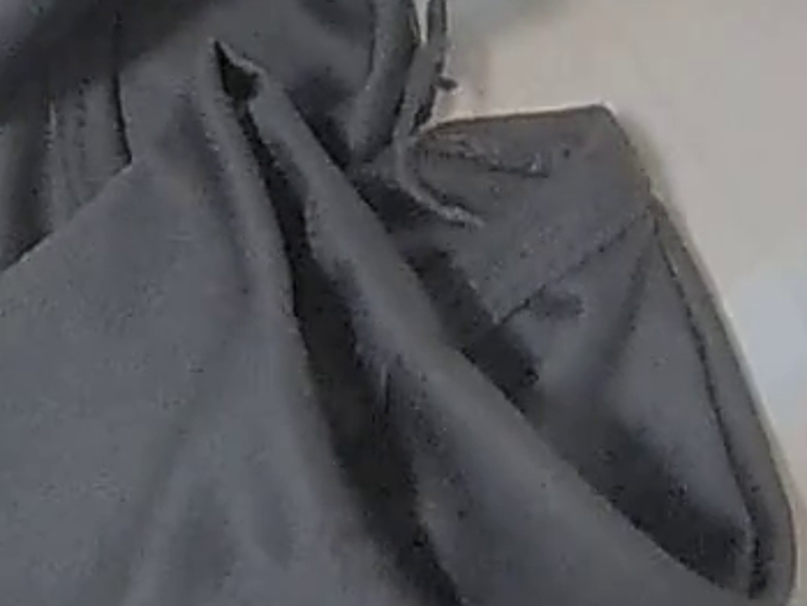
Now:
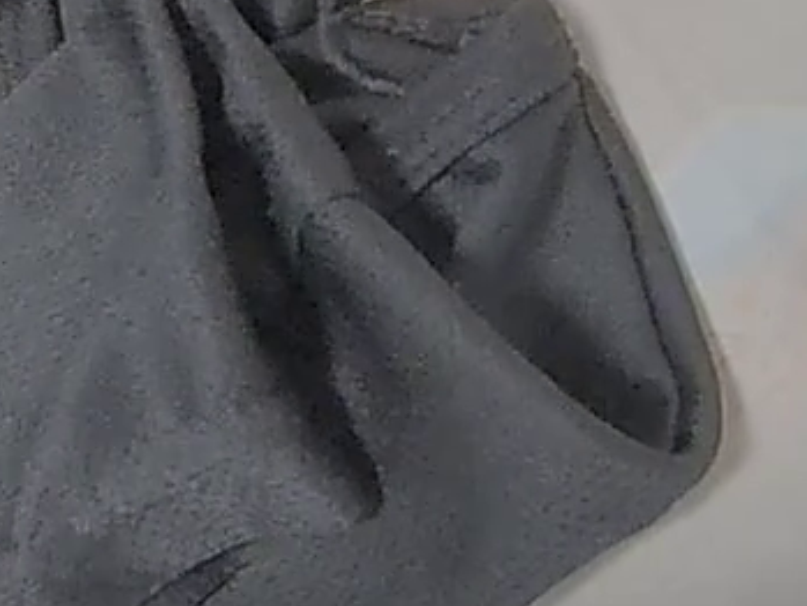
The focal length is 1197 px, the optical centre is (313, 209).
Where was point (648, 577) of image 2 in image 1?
out of view
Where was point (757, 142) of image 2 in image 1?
out of view
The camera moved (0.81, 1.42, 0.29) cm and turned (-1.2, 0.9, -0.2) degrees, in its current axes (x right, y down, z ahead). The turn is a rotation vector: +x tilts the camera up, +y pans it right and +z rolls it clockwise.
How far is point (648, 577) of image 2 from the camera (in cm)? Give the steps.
Same point in image 1: out of view, so can't triangulate
Depth by eye: about 13.4 cm
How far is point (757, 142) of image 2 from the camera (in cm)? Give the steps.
Same point in image 1: out of view, so can't triangulate
Depth by eye: about 14.6 cm
